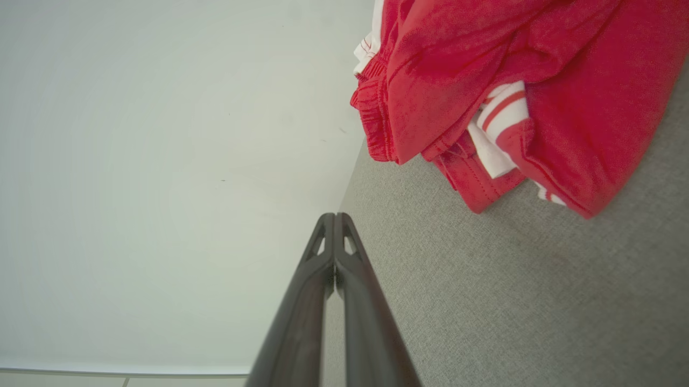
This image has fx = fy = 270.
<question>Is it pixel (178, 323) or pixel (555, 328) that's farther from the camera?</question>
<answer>pixel (178, 323)</answer>
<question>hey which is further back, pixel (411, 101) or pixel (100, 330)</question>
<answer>pixel (100, 330)</answer>
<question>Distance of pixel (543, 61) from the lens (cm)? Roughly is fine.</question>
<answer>11</answer>
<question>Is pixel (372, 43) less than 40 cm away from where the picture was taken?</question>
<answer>yes</answer>
